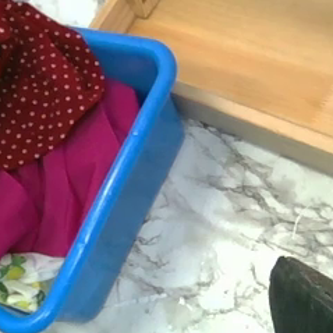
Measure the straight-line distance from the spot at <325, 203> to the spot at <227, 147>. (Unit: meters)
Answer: About 0.12 meters.
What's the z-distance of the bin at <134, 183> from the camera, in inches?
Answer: Estimated at 23 inches.
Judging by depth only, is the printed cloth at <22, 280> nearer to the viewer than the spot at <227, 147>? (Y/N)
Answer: Y.
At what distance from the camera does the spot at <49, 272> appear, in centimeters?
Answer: The depth is 58 centimeters.
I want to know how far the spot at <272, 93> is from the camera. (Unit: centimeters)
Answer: That's 66 centimeters.
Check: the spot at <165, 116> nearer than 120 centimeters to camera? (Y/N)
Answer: Y.
